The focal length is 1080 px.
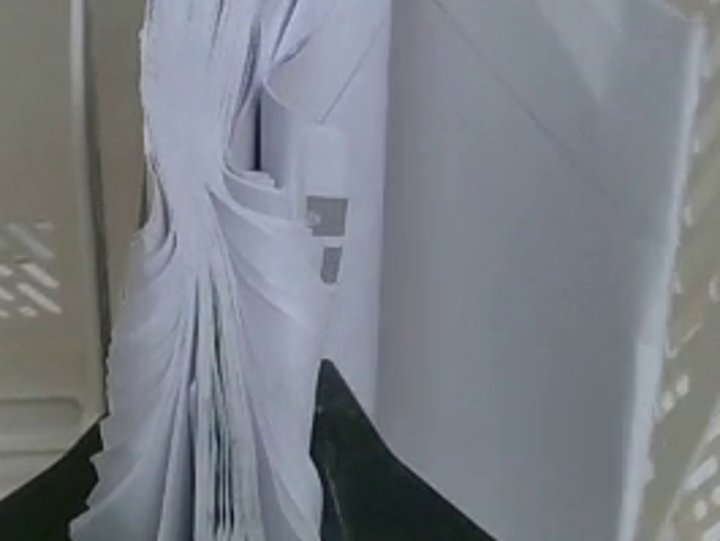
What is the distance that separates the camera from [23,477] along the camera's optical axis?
42.3 cm

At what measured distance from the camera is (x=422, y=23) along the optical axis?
15.1 cm

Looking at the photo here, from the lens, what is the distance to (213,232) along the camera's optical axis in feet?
0.322

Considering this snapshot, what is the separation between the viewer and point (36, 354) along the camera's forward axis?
0.419 metres

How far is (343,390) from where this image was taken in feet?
0.423

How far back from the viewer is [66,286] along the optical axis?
1.250ft

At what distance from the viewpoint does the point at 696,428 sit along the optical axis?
31.9 centimetres

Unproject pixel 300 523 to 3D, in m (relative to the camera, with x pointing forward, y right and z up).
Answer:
(0.091, -0.005, -0.021)

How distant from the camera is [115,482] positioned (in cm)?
9.6

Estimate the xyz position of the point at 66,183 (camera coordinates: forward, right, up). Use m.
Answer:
(0.330, -0.092, 0.027)

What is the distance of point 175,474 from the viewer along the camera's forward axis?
0.298 feet

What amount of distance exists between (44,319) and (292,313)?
0.318m

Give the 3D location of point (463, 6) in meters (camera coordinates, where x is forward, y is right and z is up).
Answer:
(0.151, 0.014, 0.037)
